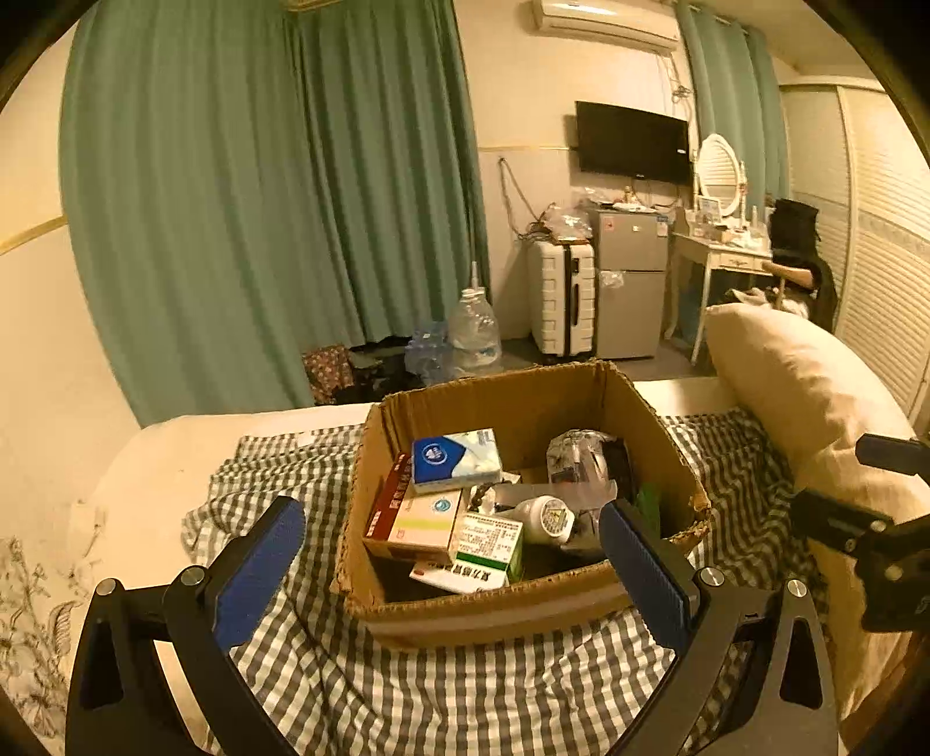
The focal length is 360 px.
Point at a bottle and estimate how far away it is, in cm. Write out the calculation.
Location: (472, 324)
Opposite edges: (448, 321), (494, 315)
Apparent size = √((494 - 448)² + (321 - 315)²) = 46 px
True size ≈ 22.1 cm
Distance from the camera = focal length × true size / apparent size = 360 × 22.1 / 46 = 173.0 cm
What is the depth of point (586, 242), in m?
1.475
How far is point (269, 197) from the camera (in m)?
1.232
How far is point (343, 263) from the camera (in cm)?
174.8
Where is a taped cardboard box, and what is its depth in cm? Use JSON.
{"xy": [528, 407], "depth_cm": 38.9}
